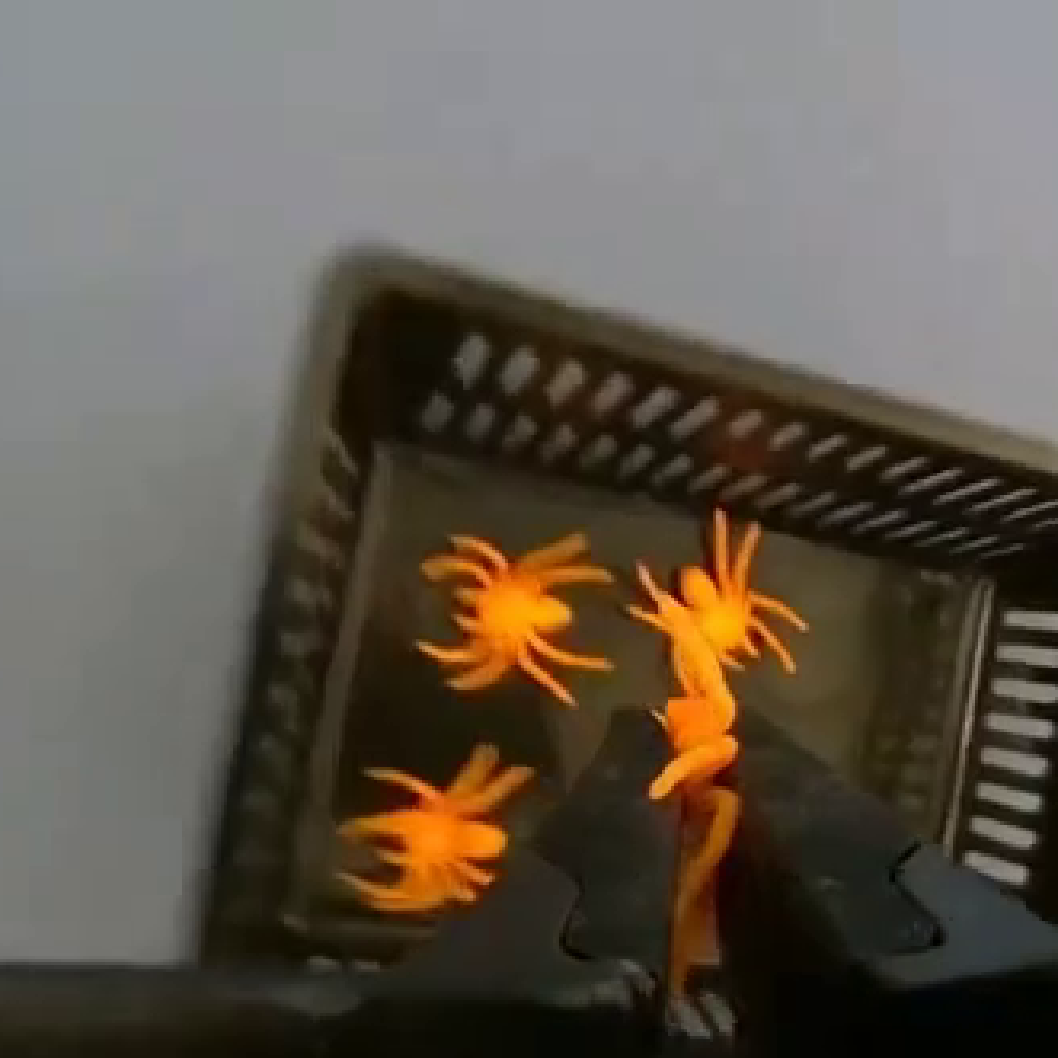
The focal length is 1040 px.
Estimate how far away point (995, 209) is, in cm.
21.8
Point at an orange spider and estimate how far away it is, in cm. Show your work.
Position in the image: (452, 842)
Edge pixels: (340, 829), (500, 829)
Apparent size = 500 - 340 = 160 px
Real size ≈ 2.7 cm
Distance = focal length × real size / apparent size = 1040 × 2.7 / 160 = 17.6 cm
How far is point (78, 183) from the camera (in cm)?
16.4
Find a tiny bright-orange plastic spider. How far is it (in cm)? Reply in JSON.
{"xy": [727, 605], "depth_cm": 19.3}
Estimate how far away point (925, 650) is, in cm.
20.7
